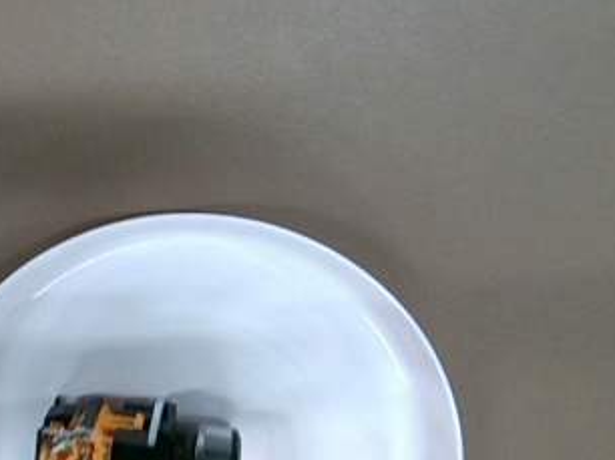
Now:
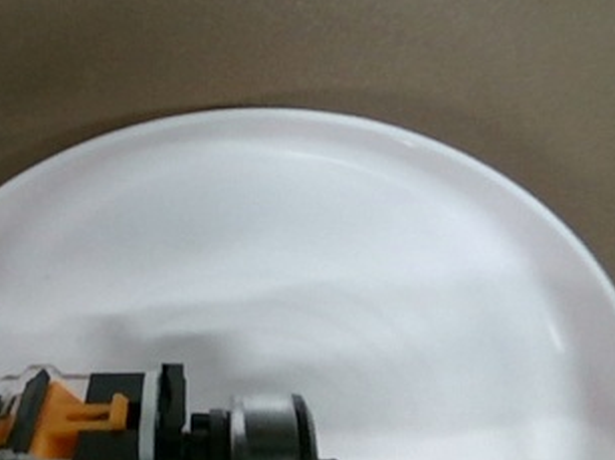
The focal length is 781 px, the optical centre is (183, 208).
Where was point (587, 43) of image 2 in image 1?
[421, 183]
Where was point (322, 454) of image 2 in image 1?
[244, 451]
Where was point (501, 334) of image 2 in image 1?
[366, 372]
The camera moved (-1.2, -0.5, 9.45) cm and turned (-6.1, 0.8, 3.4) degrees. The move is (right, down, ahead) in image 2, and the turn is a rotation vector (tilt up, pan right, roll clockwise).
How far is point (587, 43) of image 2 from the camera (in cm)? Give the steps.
Same point in image 1: (421, 183)
Lens distortion: small
Corrected for the turn = (421, 183) rotated by (6.1, -0.8, -3.4) degrees = (407, 86)
Disparity in x = 407 - 587 = -180 px
Pixels from centre = 407 - 183 = 224 px
Depth = (focal length * move right - pixels from centre * move ahead) / disparity = (781 * (-1.2) - 224 * 9.45) / (-180) = (-937.2 - 2116.8) / (-180) = -3054 / (-180) = 17.0 cm
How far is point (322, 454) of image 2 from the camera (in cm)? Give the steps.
Same point in image 1: (244, 451)
Lens distortion: small
Corrected for the turn = (244, 451) rotated by (6.1, -0.8, -3.4) degrees = (243, 359)
Disparity in y = 359 - 454 = -95 px
Pixels from centre = 359 - 208 = 151 px
Depth = (focal length * move down - pixels from centre * move ahead) / disparity = (781 * (-0.5) - 151 * 9.45) / (-95) = (-390.5 - 1426.95) / (-95) = -1817.45 / (-95) = 19.1 cm
